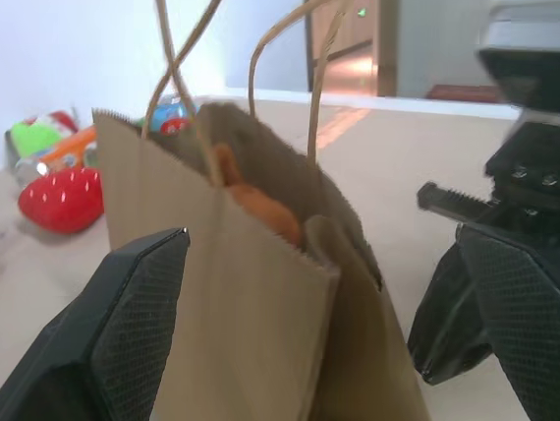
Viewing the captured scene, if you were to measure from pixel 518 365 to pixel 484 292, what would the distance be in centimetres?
1.8

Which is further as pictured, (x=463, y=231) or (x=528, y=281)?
(x=463, y=231)

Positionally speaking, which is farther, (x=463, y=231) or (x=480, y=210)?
(x=480, y=210)

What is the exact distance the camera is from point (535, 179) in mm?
143

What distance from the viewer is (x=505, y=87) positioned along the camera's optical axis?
14.1cm

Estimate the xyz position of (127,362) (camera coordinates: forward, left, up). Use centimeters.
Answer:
(6.5, 2.6, -2.6)

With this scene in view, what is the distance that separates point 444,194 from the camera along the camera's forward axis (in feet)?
0.640

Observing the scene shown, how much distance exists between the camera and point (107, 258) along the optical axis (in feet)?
0.252

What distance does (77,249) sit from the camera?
38.0 cm

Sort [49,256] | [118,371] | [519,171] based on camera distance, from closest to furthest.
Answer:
[118,371], [519,171], [49,256]

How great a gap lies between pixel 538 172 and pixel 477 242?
0.077 meters

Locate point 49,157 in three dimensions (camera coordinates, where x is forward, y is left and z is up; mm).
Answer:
(474, 278, 64)

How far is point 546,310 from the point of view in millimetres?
67

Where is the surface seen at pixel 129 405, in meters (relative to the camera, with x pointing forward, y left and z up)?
(0.065, 0.025, -0.033)

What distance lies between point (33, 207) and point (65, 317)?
388mm

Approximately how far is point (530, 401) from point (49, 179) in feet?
1.449

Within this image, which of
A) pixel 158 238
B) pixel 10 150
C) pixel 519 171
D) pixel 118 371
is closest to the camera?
pixel 118 371

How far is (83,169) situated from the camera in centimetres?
42.7

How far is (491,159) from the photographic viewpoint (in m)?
0.158

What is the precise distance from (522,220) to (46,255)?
0.394 metres

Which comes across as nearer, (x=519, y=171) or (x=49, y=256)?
(x=519, y=171)

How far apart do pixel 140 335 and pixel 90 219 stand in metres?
0.380

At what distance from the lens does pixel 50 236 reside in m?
0.406
